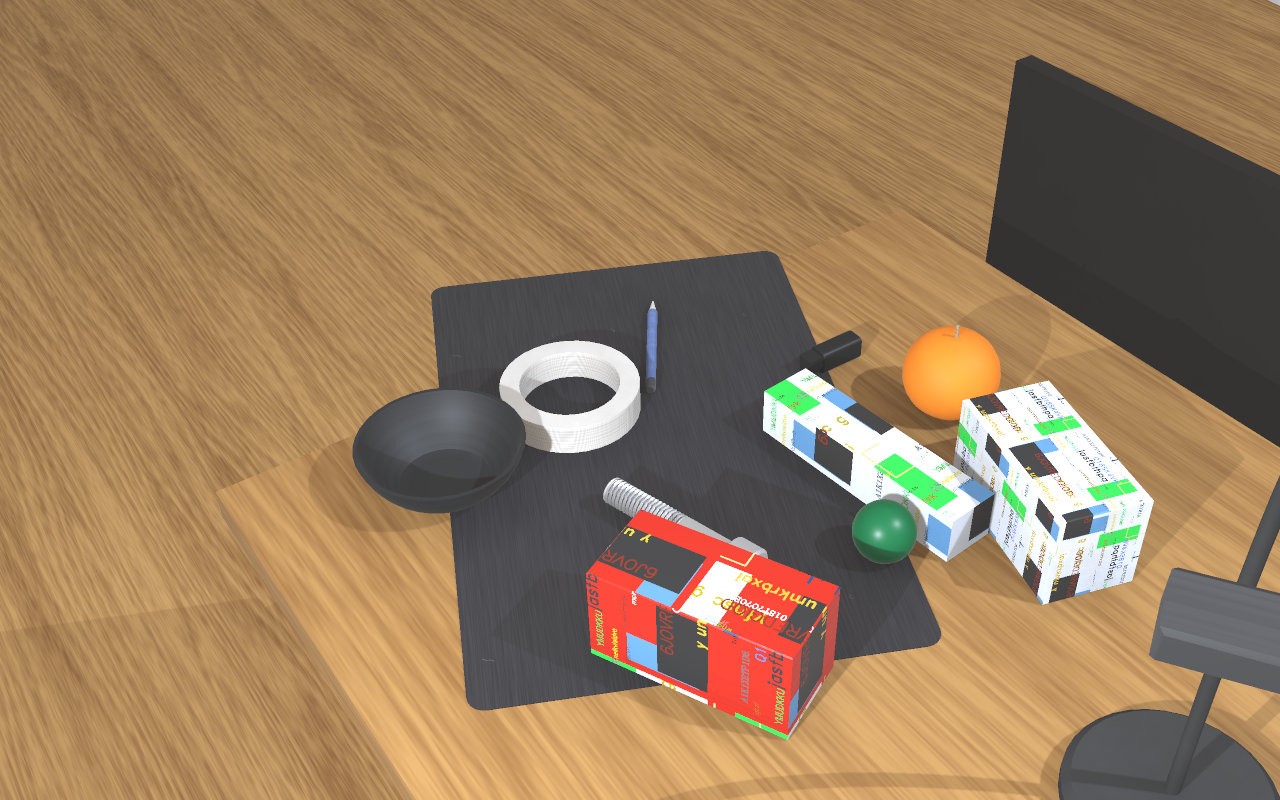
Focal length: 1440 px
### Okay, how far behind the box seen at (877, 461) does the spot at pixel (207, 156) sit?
About 2.324 meters

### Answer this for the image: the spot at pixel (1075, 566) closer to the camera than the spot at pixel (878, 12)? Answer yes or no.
Yes

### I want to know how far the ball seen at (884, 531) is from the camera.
About 0.931 meters

